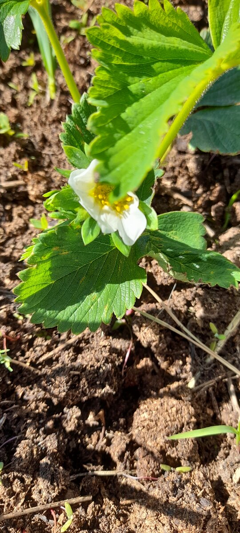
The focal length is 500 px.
The thin dry stick near (102, 473) sits 18 centimetres from the camera.
The green leaf near (78, 280) is approximately 5 centimetres in width.
Measured point to point, the green leaf near (78, 280) and the green stem near (184, 114) are 7 centimetres apart.
From the viewpoint of this photo, the green stem near (184, 114) is 17 centimetres away.
The range from the camera to the white strawberry flower near (106, 210) is 15 centimetres.
The longest visible dimension of the white strawberry flower near (106, 210) is 3 centimetres.
From the lens, the green leaf near (78, 280) is about 18 centimetres away.
